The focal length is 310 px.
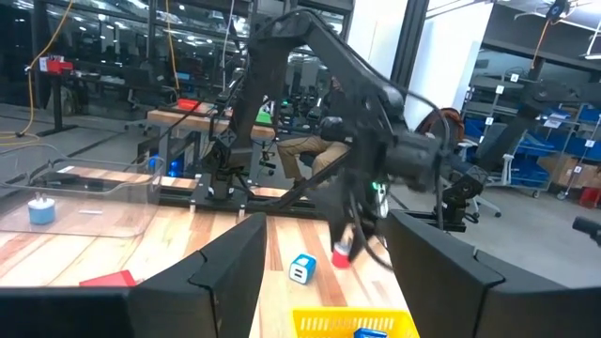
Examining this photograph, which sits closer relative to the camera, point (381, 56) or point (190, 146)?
point (190, 146)

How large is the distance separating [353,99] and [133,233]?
440 millimetres

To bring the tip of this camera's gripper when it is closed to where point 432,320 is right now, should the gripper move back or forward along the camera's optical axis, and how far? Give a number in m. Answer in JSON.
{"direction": "back", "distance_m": 0.033}

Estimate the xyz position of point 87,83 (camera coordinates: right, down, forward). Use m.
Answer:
(-3.082, -1.283, 4.316)

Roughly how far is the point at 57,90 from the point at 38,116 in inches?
18.65

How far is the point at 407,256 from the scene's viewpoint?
0.290 feet

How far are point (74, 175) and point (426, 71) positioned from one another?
499.5 cm

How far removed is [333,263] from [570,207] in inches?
247.58

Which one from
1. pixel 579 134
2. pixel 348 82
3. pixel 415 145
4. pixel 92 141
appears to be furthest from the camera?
pixel 579 134

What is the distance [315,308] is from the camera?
0.356 m

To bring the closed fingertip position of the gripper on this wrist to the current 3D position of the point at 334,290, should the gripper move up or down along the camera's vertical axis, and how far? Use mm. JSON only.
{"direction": "down", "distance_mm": 172}

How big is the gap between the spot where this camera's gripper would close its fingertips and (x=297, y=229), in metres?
0.579

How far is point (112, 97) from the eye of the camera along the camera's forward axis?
172.34 inches

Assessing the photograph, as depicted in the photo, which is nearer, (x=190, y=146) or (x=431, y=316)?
(x=431, y=316)

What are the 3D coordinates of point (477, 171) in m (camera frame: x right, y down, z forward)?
(0.441, -0.003, 0.760)

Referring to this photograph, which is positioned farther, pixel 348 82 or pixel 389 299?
pixel 389 299

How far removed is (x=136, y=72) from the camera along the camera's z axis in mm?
4193

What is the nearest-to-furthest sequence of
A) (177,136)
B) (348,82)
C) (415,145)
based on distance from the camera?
1. (415,145)
2. (348,82)
3. (177,136)

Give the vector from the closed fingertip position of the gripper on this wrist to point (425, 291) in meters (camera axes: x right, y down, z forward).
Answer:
(0.022, 0.012, -0.030)

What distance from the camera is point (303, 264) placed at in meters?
0.489

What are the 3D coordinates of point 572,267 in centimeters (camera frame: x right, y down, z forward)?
(254.6, 89.4, 283.7)

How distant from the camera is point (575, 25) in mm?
4490

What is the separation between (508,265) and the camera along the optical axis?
0.066 metres

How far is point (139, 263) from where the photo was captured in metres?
0.470

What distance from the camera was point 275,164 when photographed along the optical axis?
3.866 metres

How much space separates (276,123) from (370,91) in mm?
1849

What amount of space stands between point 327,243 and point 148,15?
15.097 ft
